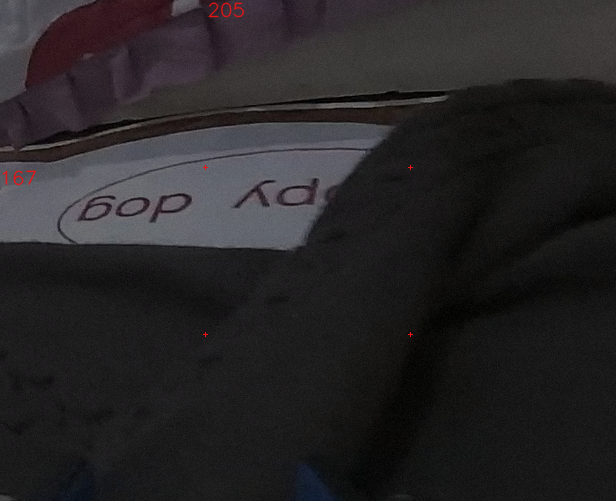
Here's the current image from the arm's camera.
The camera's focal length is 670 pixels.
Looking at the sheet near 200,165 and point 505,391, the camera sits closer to point 505,391.
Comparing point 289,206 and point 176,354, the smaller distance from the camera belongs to point 176,354.
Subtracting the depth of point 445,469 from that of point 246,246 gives 0.137 metres.
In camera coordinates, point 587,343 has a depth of 0.264 metres.
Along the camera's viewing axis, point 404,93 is 0.451 metres out.
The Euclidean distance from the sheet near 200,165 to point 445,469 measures 0.275 metres.
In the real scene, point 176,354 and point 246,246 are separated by 0.091 metres, point to point.
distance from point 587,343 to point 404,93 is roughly 0.241 metres
